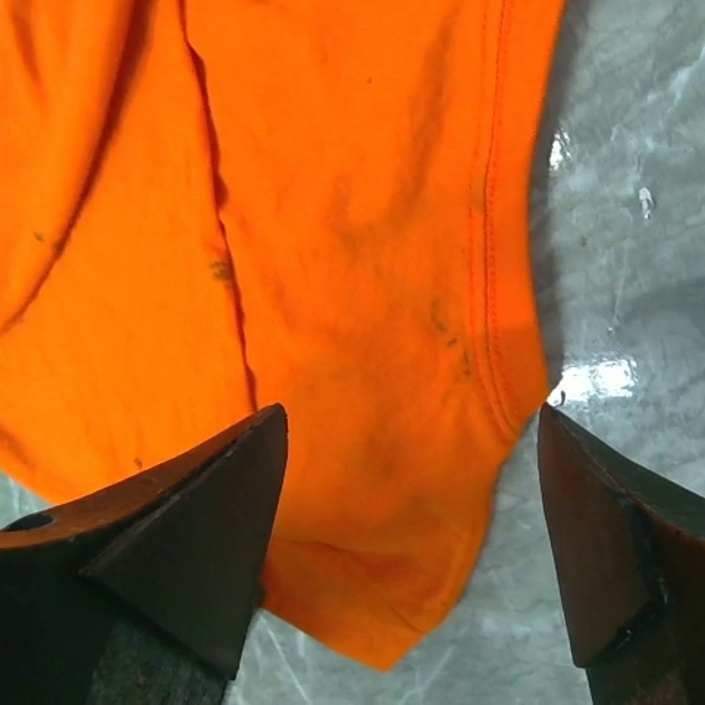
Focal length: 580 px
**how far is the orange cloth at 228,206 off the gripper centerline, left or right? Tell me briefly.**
Estimate: 0.079 m left.

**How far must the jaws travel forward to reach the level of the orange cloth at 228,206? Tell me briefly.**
Close to 0.114 m.

